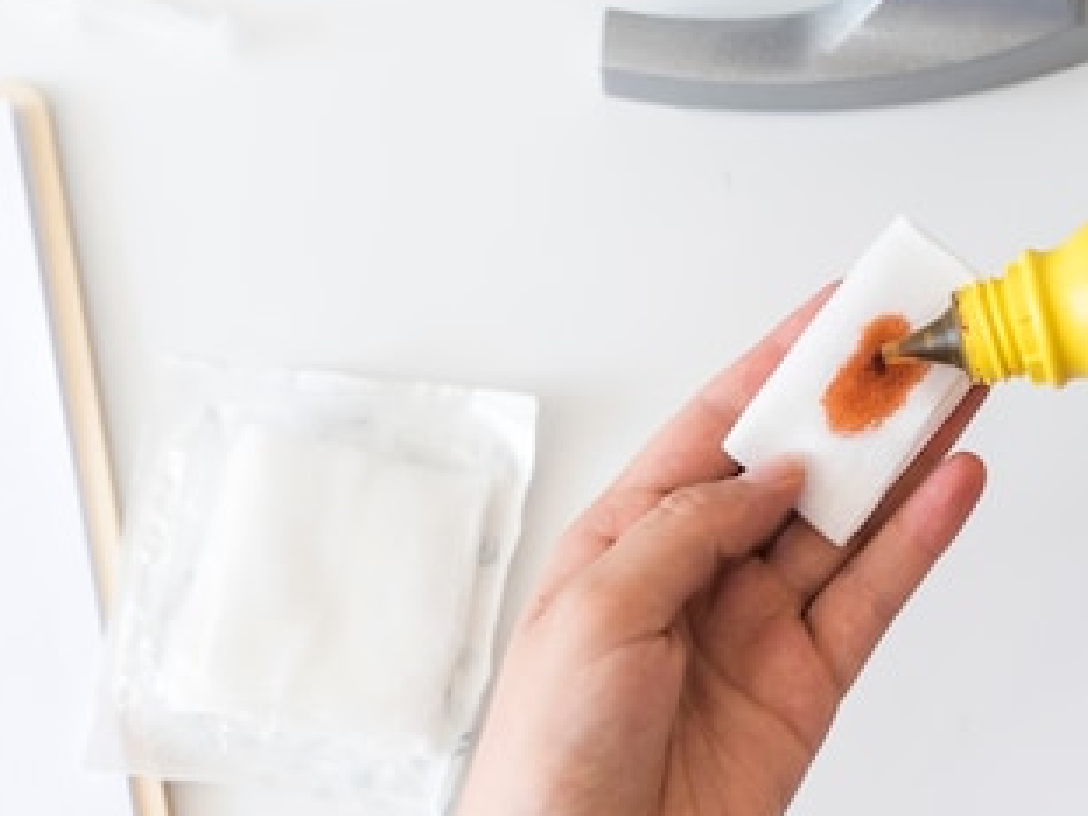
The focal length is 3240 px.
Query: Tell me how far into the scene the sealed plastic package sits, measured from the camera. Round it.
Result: 86 centimeters
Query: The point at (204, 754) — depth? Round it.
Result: 85 centimeters
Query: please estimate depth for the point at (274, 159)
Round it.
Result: 89 centimeters
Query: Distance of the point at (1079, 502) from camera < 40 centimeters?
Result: nope
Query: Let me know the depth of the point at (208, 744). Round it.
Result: 85 centimeters
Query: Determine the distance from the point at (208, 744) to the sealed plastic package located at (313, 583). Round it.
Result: 5 centimeters
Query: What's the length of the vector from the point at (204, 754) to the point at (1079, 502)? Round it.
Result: 24 centimeters
